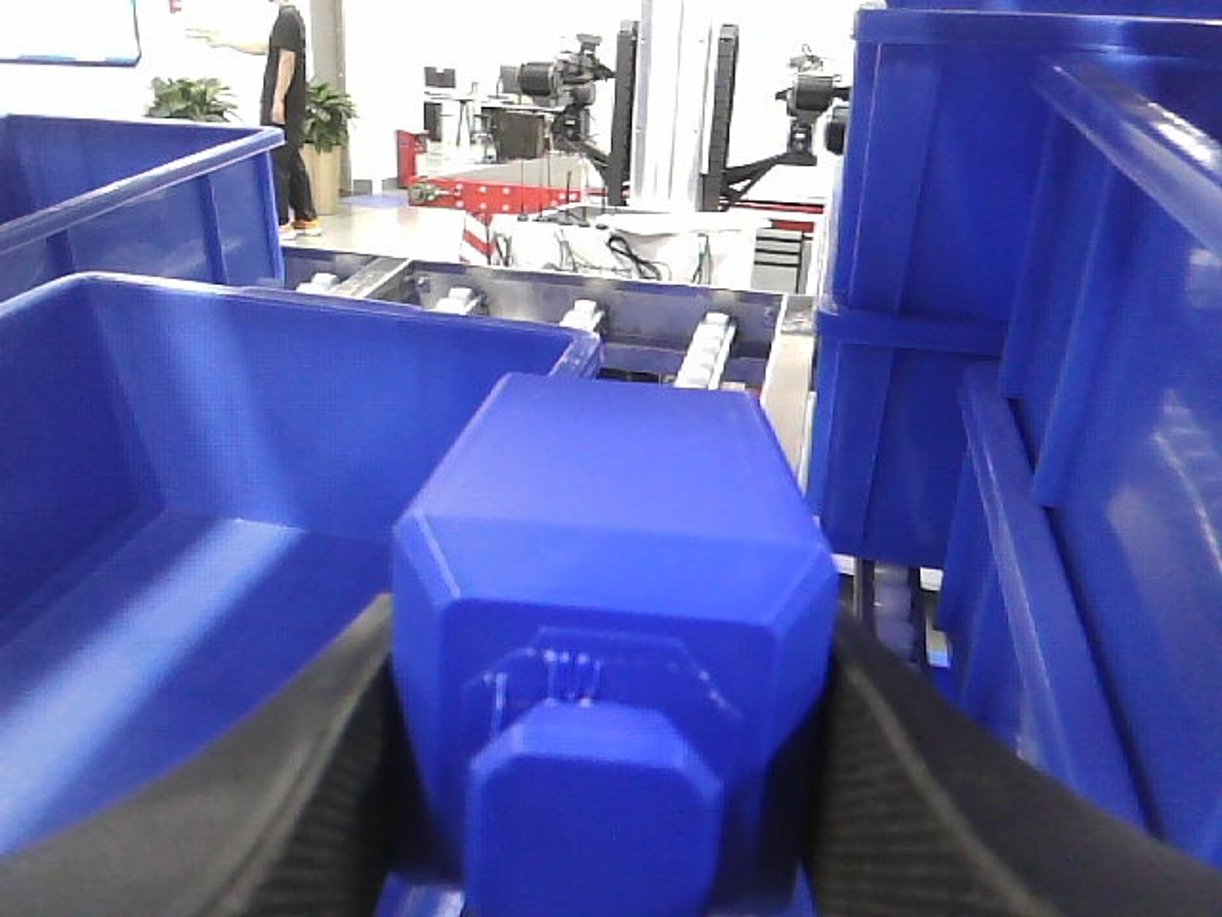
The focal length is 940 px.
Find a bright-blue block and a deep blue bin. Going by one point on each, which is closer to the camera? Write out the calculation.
Bright-blue block: at (617, 574), depth ≈ 8.8 cm
Deep blue bin: at (159, 199), depth ≈ 85.4 cm
Comparison: 8.8 < 85.4
Closer to the camera: bright-blue block
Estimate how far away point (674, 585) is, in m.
0.09
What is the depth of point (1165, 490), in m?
0.29
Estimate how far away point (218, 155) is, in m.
0.92
